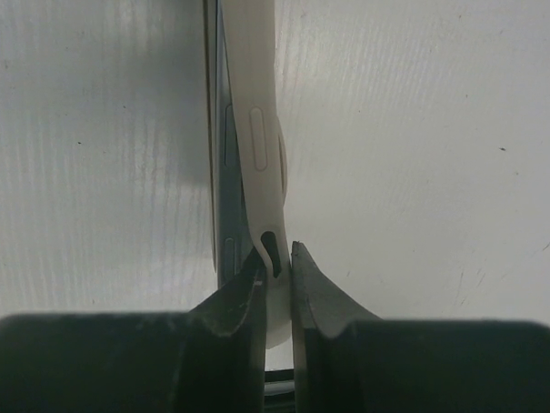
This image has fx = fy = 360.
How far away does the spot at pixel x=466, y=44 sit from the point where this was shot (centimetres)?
16.8
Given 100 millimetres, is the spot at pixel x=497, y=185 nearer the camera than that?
No.
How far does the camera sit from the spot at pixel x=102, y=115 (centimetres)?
14.7
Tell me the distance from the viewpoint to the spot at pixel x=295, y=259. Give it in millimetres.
120
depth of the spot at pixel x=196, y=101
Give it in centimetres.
15.3
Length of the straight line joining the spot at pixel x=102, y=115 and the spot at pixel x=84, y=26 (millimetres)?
33
